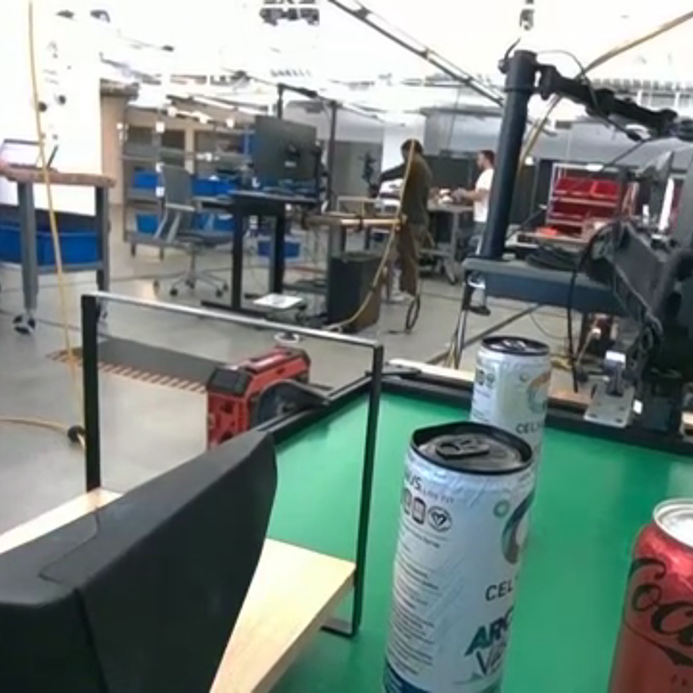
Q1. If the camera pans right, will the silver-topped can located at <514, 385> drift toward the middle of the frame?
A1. yes

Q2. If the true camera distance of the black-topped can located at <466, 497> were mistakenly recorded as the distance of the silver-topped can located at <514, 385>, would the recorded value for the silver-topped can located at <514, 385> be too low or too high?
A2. too low

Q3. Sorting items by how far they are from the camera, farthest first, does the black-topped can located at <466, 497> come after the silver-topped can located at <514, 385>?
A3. yes

